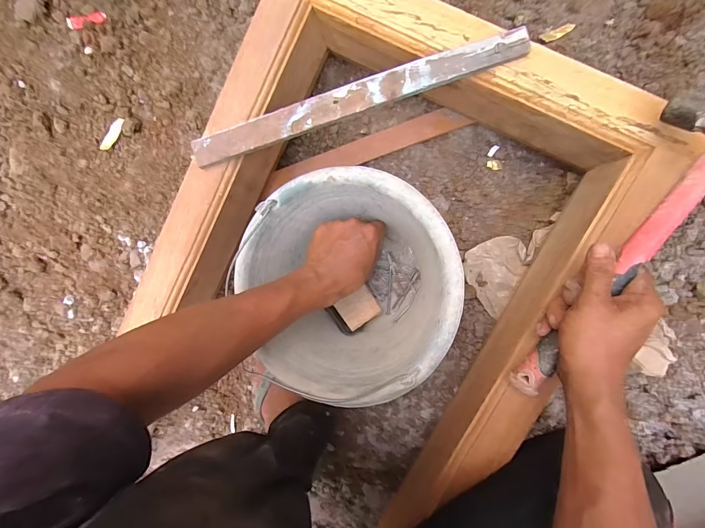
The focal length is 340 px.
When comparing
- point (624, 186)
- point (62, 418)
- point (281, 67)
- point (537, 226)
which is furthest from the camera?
point (537, 226)

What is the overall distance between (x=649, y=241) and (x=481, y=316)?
9.50 inches

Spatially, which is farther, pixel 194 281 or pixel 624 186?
pixel 194 281

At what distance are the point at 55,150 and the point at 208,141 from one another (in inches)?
14.85

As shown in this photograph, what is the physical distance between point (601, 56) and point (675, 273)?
31.9cm

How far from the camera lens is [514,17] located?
0.494m

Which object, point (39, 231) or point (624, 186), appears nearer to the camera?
point (624, 186)

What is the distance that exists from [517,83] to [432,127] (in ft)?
0.498

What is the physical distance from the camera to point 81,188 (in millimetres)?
574

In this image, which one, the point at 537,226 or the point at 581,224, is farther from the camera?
the point at 537,226

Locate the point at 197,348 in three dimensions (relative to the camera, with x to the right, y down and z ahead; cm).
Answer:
(-12.8, 7.0, 28.2)

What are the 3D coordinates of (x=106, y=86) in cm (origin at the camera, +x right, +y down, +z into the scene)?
(-39.9, -28.8, 55.0)

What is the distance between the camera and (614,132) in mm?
353

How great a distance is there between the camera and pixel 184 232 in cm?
42.0

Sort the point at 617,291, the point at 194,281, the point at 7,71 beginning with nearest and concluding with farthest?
the point at 617,291
the point at 194,281
the point at 7,71

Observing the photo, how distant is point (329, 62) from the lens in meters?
0.517

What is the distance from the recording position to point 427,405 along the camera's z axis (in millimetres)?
527

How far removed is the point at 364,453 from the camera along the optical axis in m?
0.547

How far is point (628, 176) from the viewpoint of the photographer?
1.166ft

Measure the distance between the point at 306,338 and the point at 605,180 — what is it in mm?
411

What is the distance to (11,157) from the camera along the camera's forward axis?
59.9 centimetres

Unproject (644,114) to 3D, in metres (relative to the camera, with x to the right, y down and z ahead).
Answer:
(0.292, -0.150, 0.340)

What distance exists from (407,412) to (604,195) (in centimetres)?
39.4
